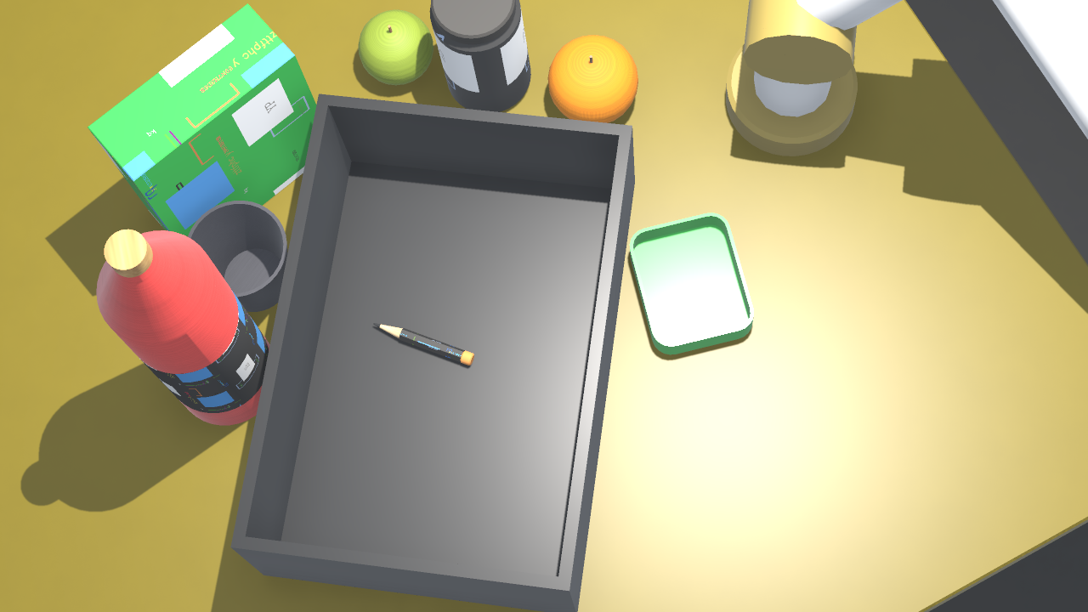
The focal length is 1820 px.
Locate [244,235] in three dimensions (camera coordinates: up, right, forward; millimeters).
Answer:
(60, -257, 1567)

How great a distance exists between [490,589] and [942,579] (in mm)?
365

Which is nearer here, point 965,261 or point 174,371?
point 174,371

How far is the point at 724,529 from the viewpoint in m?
1.487

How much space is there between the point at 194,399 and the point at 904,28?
0.698 metres

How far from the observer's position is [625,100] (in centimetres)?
156.2

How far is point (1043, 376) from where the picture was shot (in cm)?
151.0

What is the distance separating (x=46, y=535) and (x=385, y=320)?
1.098 feet

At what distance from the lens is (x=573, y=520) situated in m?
1.375

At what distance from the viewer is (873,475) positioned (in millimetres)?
1493

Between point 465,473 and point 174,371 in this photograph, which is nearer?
point 174,371

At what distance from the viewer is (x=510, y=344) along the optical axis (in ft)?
5.071

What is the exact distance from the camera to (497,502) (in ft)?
4.931

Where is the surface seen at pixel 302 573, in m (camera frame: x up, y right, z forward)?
(-0.214, -0.193, 1.460)

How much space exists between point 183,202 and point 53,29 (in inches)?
11.29

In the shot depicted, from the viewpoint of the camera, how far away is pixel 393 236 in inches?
62.35
